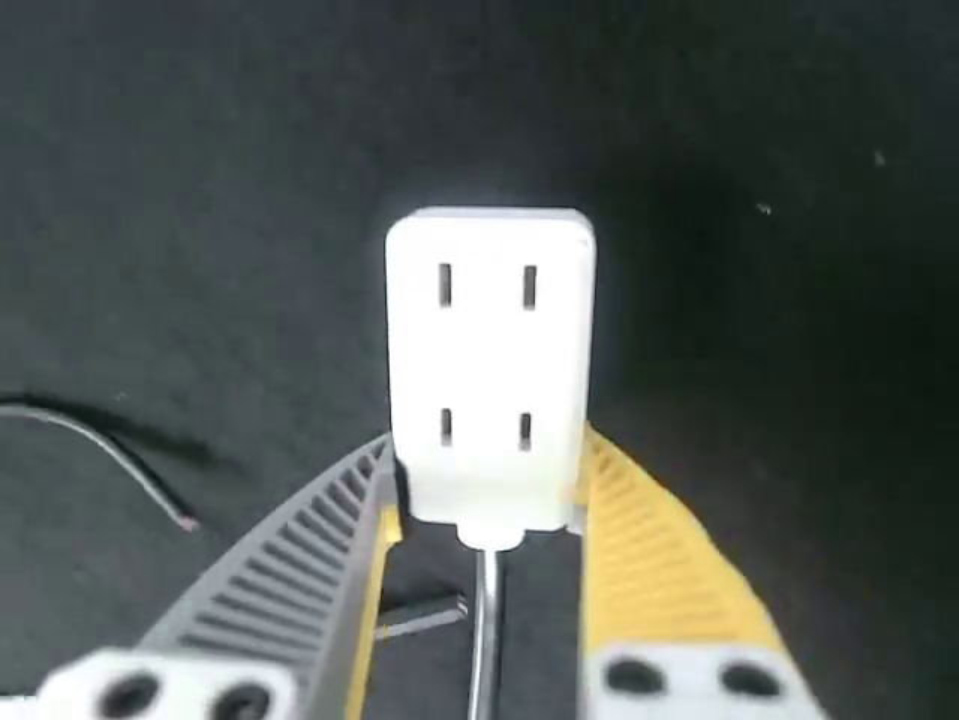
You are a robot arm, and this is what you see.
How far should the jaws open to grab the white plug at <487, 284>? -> 3.2 cm.
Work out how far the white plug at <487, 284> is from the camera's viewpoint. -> 10.4 cm.
